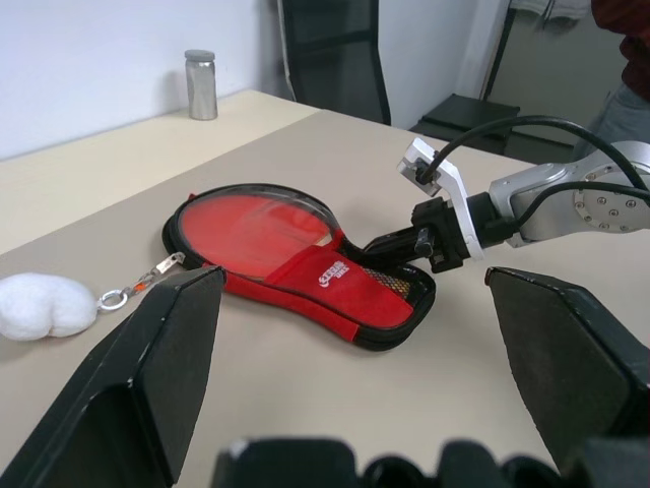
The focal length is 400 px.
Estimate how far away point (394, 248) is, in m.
0.380
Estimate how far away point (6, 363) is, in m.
0.282
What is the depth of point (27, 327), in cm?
28.3
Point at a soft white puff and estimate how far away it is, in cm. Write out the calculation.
Location: (42, 305)
Opposite edges: (48, 275), (48, 333)
Apparent span = 333 - 275 = 58 px
Actual span ~ 4.4 cm
Distance = focal length * actual span / apparent span = 400 * 4.4 / 58 = 30.3 cm
